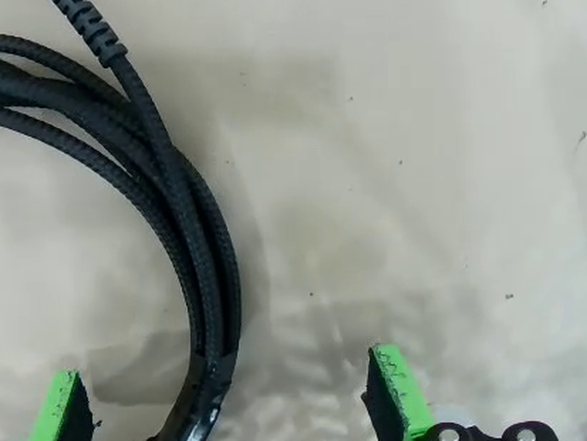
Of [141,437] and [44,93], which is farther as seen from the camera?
[141,437]

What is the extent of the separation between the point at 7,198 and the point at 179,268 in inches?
1.97

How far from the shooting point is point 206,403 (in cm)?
13.6

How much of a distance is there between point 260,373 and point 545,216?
4.02 inches

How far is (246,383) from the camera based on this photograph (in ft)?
0.511

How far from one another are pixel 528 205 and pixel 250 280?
0.087 meters

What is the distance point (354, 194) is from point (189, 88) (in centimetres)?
5.1

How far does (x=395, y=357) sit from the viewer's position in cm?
12.9

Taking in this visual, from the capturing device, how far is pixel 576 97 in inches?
5.39

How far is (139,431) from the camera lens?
158mm

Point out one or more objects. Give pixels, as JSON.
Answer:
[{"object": "coiled black braided cable", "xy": [17, 273]}]

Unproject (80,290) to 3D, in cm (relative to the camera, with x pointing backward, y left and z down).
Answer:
(-13.5, 5.9, 2.0)

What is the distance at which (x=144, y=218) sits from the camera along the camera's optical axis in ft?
0.425

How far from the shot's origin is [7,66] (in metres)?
0.105

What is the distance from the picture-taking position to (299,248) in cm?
14.0

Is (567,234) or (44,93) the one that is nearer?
(44,93)

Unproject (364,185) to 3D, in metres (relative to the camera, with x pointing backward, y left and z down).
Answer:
(-0.136, -0.019, -0.009)

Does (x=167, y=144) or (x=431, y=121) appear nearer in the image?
(x=167, y=144)
